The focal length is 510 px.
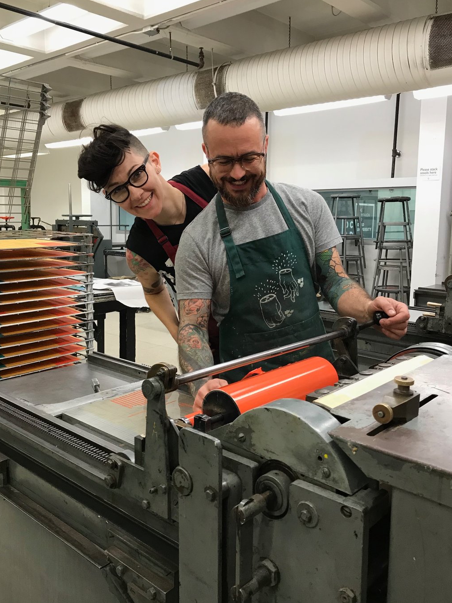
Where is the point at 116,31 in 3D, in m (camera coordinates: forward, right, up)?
(3.99, -0.87, 2.14)

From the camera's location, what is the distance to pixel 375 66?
3.73 meters

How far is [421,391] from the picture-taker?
0.71 metres

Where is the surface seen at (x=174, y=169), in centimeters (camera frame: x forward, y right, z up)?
(838, -86, 218)

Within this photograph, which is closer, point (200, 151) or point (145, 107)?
point (145, 107)

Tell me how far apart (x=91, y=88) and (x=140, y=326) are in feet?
14.0

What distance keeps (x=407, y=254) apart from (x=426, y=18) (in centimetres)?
261

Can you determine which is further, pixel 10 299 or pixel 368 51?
pixel 368 51

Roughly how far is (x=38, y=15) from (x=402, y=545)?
13.3 feet

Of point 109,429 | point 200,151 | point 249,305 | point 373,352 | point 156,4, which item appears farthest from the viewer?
point 200,151

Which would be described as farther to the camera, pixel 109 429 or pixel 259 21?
pixel 259 21

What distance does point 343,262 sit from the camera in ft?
20.1

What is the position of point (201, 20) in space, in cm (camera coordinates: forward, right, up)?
(453, -22, 252)

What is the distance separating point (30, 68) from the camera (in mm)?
5255

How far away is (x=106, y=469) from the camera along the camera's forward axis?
85cm

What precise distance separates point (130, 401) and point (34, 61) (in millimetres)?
4898

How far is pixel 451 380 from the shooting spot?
29.6 inches

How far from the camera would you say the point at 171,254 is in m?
1.61

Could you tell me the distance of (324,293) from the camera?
58.4 inches

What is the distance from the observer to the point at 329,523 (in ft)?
1.91

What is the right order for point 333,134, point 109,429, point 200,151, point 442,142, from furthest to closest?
point 200,151
point 333,134
point 442,142
point 109,429

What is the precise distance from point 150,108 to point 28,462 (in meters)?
4.90

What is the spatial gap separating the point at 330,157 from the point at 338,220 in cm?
94
